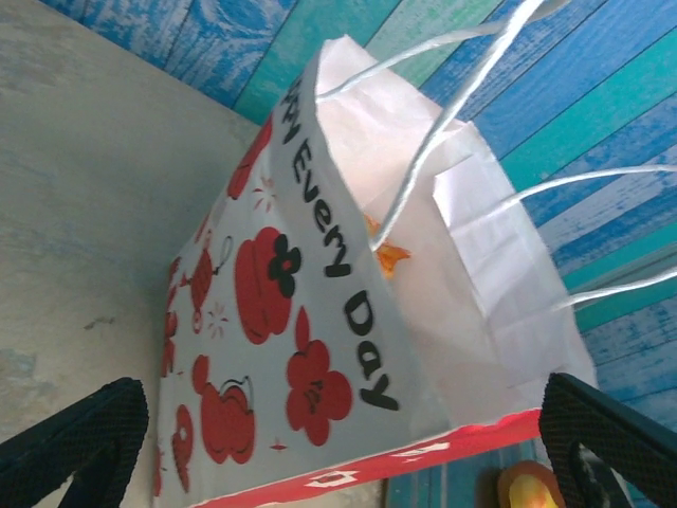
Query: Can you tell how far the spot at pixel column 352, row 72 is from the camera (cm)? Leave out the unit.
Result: 23.2
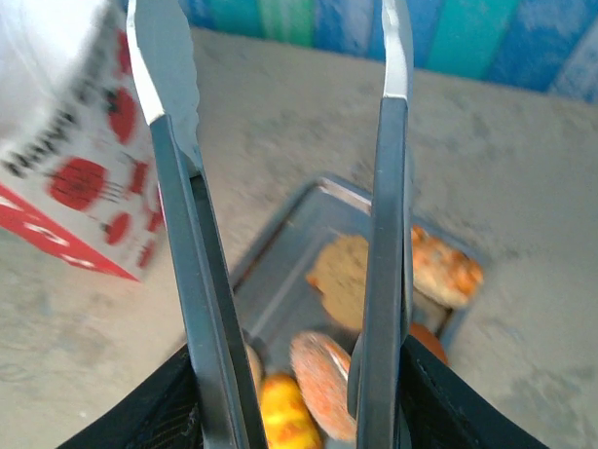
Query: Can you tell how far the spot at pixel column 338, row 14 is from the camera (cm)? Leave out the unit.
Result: 59.3
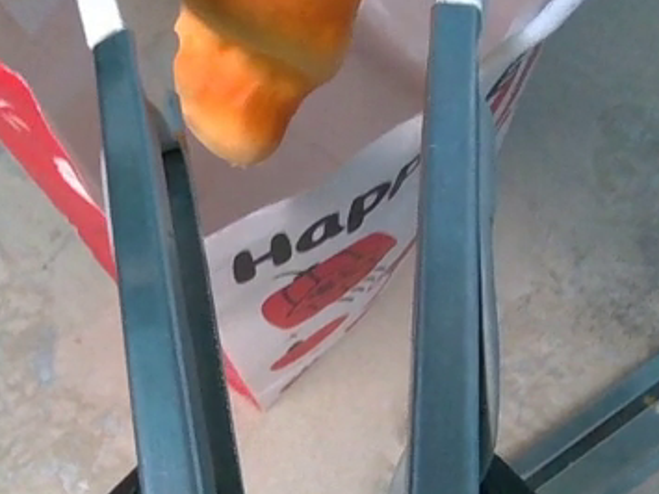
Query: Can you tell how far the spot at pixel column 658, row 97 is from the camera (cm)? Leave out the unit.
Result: 45.0
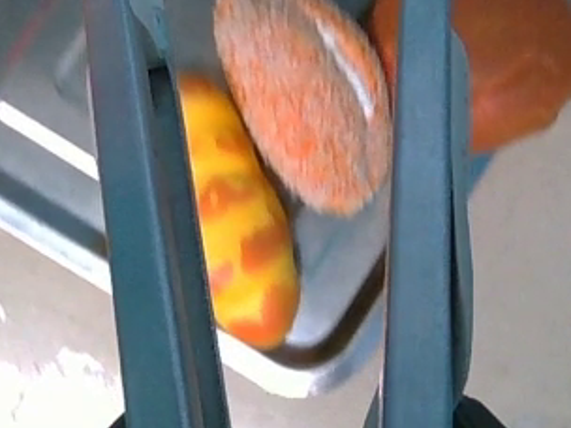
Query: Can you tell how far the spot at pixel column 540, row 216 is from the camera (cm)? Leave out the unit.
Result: 36.2
